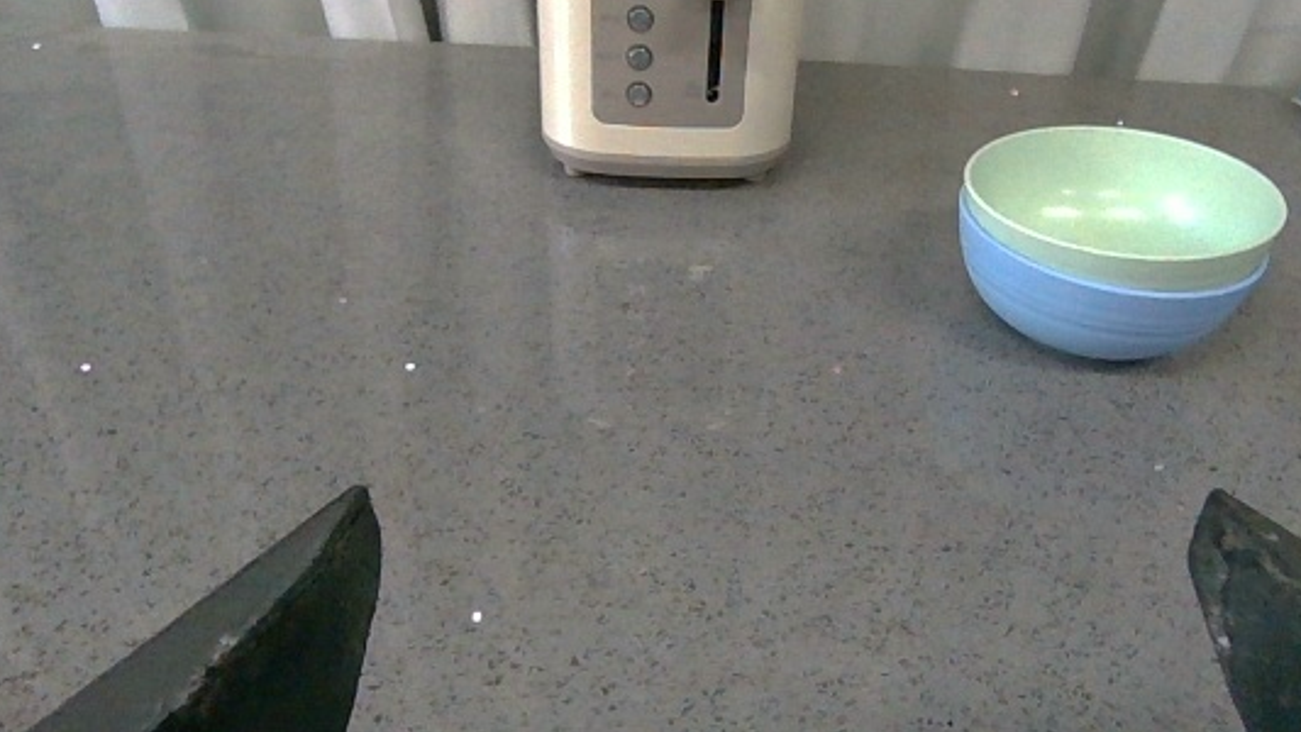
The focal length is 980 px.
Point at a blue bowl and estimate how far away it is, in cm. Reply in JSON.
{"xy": [1089, 318], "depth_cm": 41.3}
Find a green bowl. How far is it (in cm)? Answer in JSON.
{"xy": [1138, 208], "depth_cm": 49.9}
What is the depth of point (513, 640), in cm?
30.8
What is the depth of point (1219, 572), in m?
0.10
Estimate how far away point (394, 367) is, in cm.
43.1
